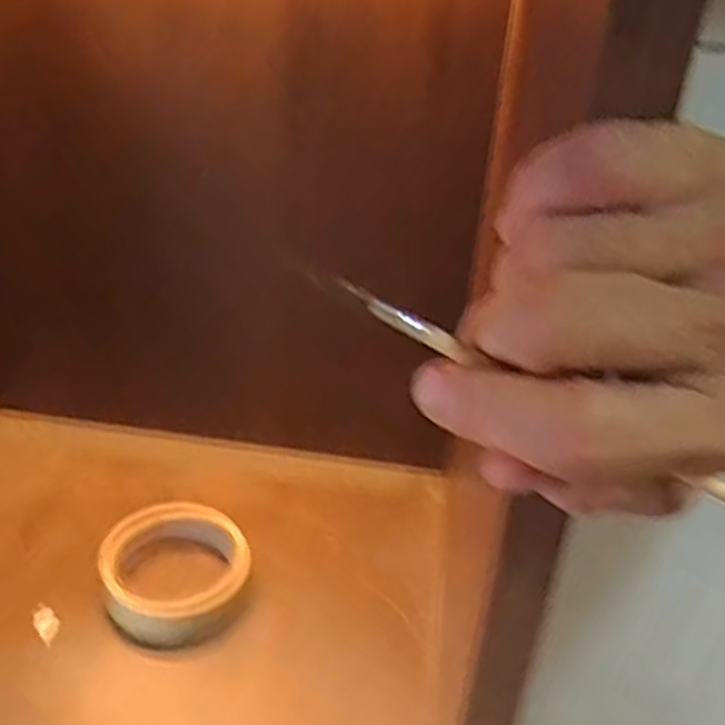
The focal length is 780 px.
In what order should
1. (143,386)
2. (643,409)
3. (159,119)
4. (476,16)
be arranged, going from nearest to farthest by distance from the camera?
(643,409) → (476,16) → (159,119) → (143,386)

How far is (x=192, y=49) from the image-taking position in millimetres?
510

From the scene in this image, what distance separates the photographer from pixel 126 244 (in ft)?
1.97

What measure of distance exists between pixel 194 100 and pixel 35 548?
333mm

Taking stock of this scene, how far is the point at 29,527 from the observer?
1.869ft

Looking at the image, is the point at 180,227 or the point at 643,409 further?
the point at 180,227

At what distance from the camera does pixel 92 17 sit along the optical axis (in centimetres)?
50.6

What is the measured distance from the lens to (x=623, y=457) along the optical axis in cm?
16.7

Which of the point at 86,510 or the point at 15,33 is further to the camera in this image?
the point at 86,510

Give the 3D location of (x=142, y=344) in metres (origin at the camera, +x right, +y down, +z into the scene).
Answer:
(-0.181, -0.015, 0.642)

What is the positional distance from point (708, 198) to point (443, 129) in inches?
14.75

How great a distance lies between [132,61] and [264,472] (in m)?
0.32

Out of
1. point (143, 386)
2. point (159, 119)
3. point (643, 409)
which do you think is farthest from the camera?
point (143, 386)

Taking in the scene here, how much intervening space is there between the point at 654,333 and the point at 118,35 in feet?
1.51

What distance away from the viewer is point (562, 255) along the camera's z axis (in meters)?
0.18

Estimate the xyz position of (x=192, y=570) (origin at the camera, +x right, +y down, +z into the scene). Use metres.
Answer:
(-0.119, 0.146, 0.547)

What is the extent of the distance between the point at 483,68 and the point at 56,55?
288 millimetres

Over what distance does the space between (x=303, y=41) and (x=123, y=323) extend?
0.888 feet

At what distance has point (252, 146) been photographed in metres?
0.55

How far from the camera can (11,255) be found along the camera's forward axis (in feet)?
2.00

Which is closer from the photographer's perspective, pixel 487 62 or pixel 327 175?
pixel 487 62

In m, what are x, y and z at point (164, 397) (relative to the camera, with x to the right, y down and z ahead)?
(-0.168, 0.030, 0.660)

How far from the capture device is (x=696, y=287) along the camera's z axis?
0.17 m
